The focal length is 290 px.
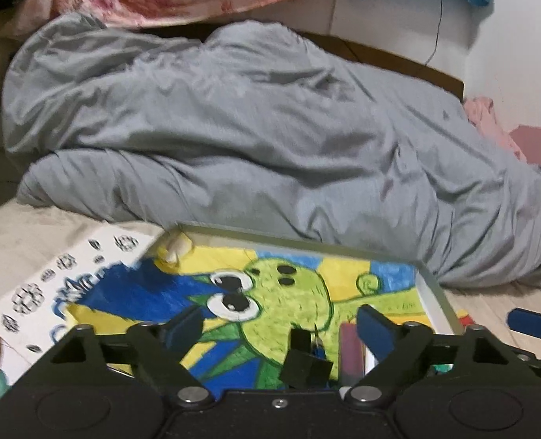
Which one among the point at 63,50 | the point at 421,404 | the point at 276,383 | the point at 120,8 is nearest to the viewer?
the point at 421,404

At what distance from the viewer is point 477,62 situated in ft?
3.384

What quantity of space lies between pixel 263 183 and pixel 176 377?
349 mm

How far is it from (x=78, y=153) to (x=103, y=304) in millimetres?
362

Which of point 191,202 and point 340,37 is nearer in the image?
point 191,202

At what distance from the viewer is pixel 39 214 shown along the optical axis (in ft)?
1.391

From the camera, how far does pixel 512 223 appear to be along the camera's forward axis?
347 mm

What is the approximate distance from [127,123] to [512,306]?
71.3 cm

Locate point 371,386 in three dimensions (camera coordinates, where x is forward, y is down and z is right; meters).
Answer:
(0.059, 0.039, 0.024)

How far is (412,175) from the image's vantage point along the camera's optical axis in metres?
0.437

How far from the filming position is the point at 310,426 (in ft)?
0.156

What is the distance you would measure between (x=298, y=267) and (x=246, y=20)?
1067mm

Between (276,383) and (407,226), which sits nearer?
(276,383)

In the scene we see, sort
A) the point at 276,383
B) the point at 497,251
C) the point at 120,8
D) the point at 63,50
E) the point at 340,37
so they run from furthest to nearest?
the point at 340,37
the point at 120,8
the point at 63,50
the point at 497,251
the point at 276,383

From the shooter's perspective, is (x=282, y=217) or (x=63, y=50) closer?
(x=282, y=217)

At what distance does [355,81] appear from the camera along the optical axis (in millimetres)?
682

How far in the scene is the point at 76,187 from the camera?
1.420ft

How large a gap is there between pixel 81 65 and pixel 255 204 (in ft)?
1.725

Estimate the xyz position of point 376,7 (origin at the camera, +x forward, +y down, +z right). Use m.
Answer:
(1.004, -0.960, 0.459)

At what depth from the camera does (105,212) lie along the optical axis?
440 millimetres

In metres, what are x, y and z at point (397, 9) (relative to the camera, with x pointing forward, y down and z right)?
(0.997, -0.971, 0.563)

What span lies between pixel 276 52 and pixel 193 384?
64.5 cm

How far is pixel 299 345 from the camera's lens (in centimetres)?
23.6
